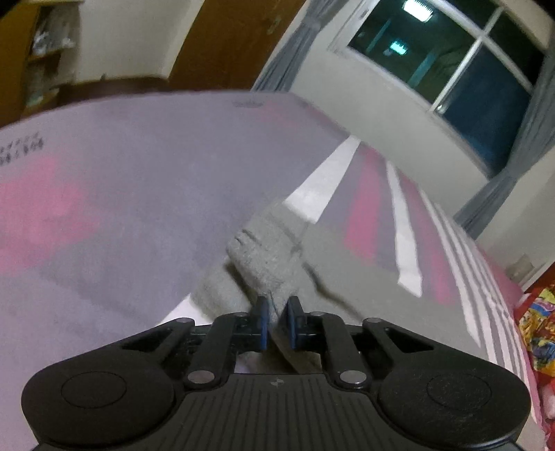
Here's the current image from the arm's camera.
1. Tell me the distance between pixel 338,19 and the bed sheet @ 114,194. In mm, please.
2019
2. Does the gap between the lens and the bed sheet @ 114,194 exceed 400 millimetres?
no
3. Tell me the distance between the camera and pixel 86,180. In mm, please.
199
4. I'm checking: pixel 127,253 further than 90 millimetres from the camera?
yes
5. distance camera pixel 244,25
In mm, please.
1531
6. How far into the scene is pixel 351,160, counting from the camera? In mm, please.
712
7. Taking 800 millimetres as the threshold, is pixel 308,61 beyond it from the camera?
yes
8. What's the depth of pixel 338,19 in this frame? In mm, please.
1349
